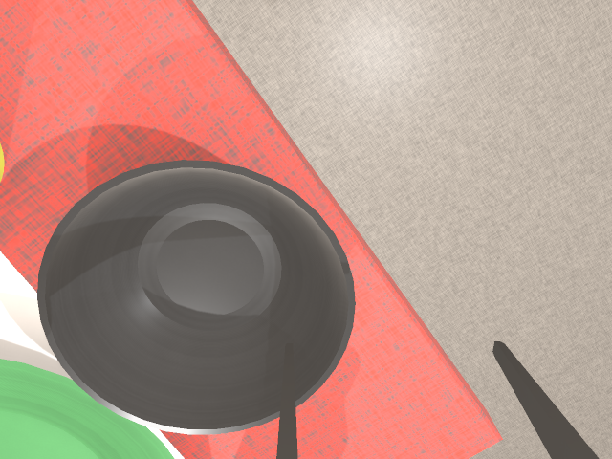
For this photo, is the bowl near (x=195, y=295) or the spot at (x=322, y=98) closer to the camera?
The bowl near (x=195, y=295).
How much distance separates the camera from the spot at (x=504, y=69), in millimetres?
About 1163 mm.
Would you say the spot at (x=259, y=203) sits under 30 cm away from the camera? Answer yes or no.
Yes.
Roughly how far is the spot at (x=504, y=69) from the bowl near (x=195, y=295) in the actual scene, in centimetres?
About 110.3 cm.
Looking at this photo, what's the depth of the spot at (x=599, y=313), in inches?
About 56.0 in.
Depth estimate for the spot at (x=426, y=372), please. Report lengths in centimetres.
About 29.0 cm.
